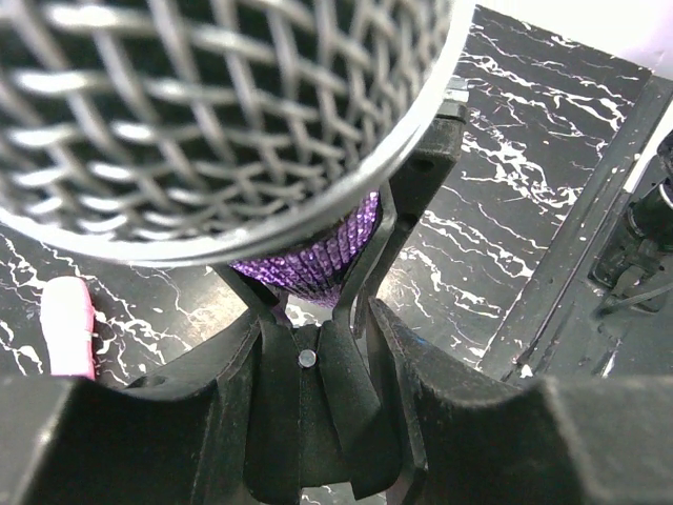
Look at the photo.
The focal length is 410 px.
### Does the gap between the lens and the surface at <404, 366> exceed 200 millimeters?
no

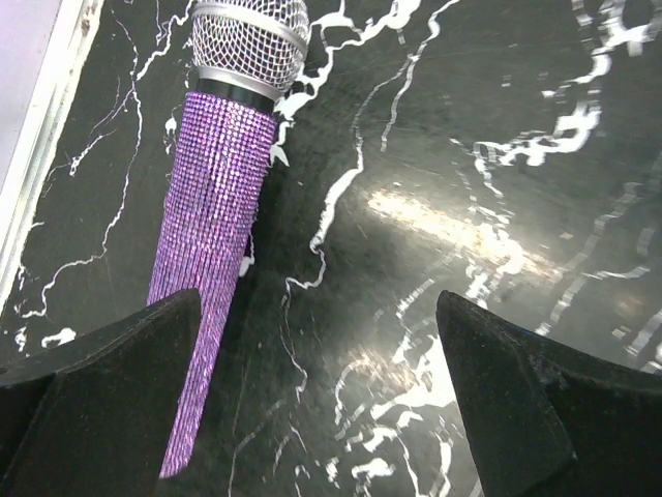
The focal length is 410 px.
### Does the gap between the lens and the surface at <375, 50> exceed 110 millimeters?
yes

